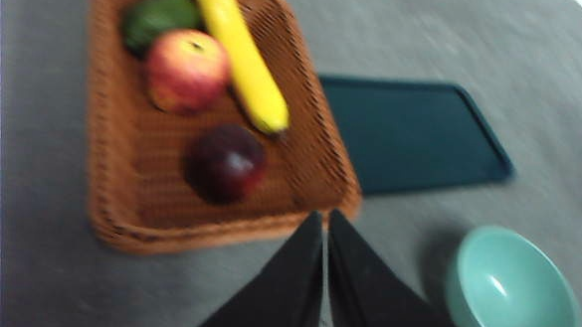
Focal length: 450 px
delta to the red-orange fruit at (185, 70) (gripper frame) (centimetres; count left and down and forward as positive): [11.5, 2.4, 25.2]
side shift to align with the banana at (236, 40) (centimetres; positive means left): 8.7
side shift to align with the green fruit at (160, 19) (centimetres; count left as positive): 15.0
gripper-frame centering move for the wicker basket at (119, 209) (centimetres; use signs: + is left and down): [13.5, 9.0]
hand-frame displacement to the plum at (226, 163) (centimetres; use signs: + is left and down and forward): [7.5, 8.1, 19.8]
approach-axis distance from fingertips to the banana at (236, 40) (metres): 0.326
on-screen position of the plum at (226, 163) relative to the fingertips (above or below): above
